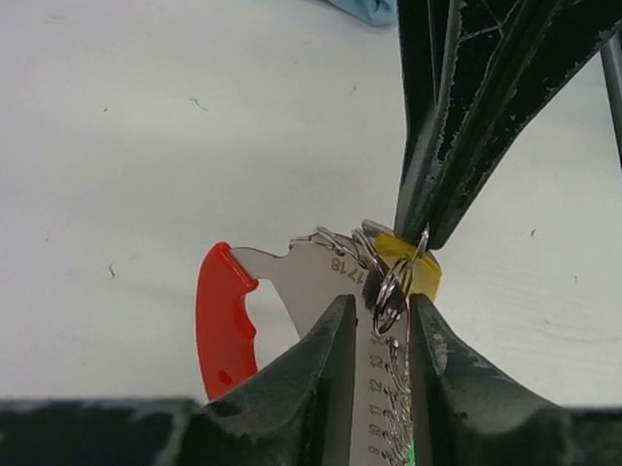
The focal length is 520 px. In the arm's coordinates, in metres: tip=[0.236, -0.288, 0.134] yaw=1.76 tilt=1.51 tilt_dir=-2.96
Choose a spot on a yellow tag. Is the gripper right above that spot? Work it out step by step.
Yellow tag: pixel (390, 247)
Going straight down, the gripper lands at: (380, 303)
Gap right in the image ≈ 0.001 m
Gap up in the image ≈ 0.004 m
Image right, in the arm's axes = (cos(yaw), sin(yaw)) = (cos(1.76), sin(1.76)) = (-0.188, 0.982)
Image up, in the arm's axes = (-sin(yaw), cos(yaw)) = (-0.982, -0.188)
Move = gap right × image right + gap up × image up = 0.001 × (-0.188, 0.982) + 0.004 × (-0.982, -0.188) = (-0.004, 0.000) m
New position = tip + move = (0.236, -0.288) + (-0.004, 0.000) = (0.232, -0.288) m
Length of the move = √((-0.004)² + 0.000²) = 0.004 m
Lined up (within 0.02 m)? 0.004 < 0.02, so yes
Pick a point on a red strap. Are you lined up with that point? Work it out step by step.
Red strap: pixel (224, 327)
Going straight down, the gripper lands at: (380, 303)
Gap right in the image ≈ -0.051 m
Gap up in the image ≈ 0.010 m (as if seen from straight overhead; perspective puts the point's pixel below the landing spot)
Image right, in the arm's axes = (cos(yaw), sin(yaw)) = (cos(1.76), sin(1.76)) = (-0.188, 0.982)
Image up, in the arm's axes = (-sin(yaw), cos(yaw)) = (-0.982, -0.188)
Move = gap right × image right + gap up × image up = -0.051 × (-0.188, 0.982) + 0.010 × (-0.982, -0.188) = (0.000, -0.052) m
New position = tip + move = (0.236, -0.288) + (0.000, -0.052) = (0.236, -0.340) m
Length of the move = √(0.000² + (-0.052)²) = 0.052 m
Lined up (within 0.02 m)? 0.052 ≥ 0.02, so no
